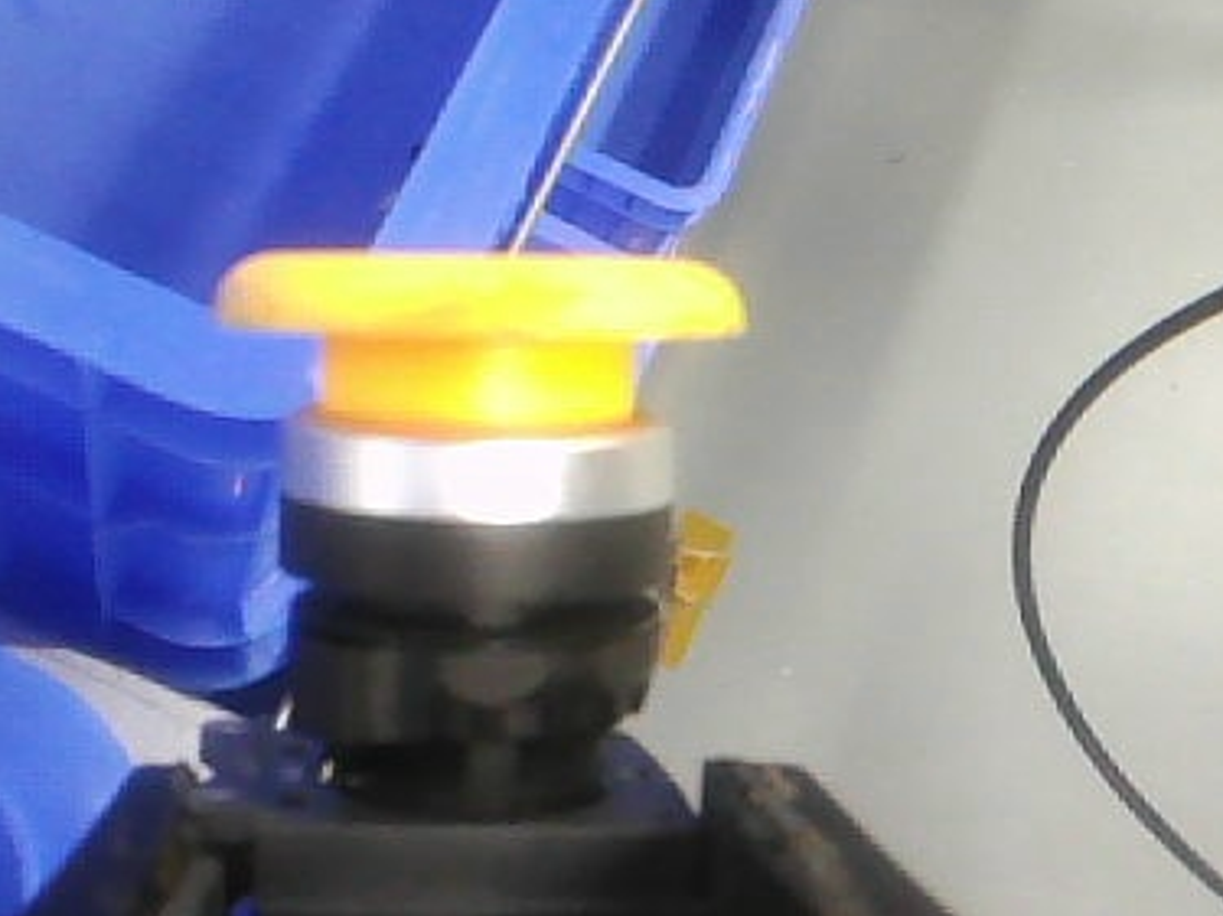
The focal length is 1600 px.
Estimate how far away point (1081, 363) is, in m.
1.362
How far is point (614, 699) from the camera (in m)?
0.113
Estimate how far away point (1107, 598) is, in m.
1.290
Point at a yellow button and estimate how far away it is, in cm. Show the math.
Pixel: (445, 340)
Edge pixels: (478, 429), (481, 257)
Size in pixels = sqrt((481 - 478)^2 + (429 - 257)^2) = 172 px
Actual size ≈ 1.2 cm
Distance = focal length * actual size / size in pixels = 1600 * 1.2 / 172 = 11.2 cm
